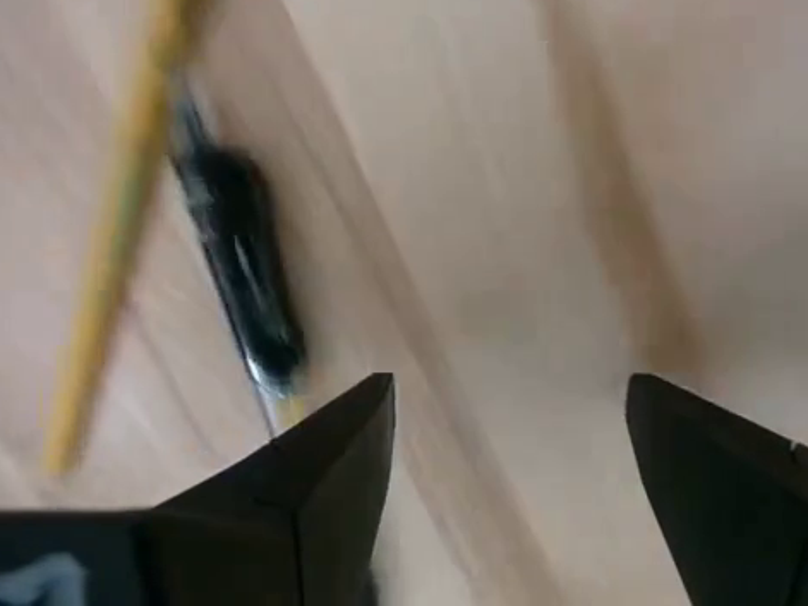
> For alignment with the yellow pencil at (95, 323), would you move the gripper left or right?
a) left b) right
a)
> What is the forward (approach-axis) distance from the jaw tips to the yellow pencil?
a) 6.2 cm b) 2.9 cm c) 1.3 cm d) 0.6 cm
b)
